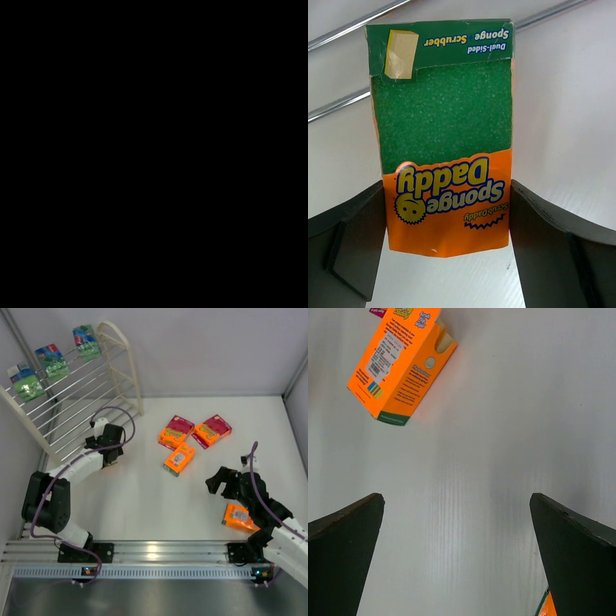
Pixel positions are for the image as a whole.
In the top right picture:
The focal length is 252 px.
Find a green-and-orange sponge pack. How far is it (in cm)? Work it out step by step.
Position in the image: (446, 128)
Edge pixels: (440, 21), (449, 256)
Apparent size = √((449 - 440)² + (256 - 21)²) = 235 px
Real size ≈ 11.9 cm
Depth = focal length · real size / apparent size = 252 · 11.9 / 235 = 12.8 cm
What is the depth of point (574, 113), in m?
0.213
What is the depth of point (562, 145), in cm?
21.4
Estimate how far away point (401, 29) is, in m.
0.115
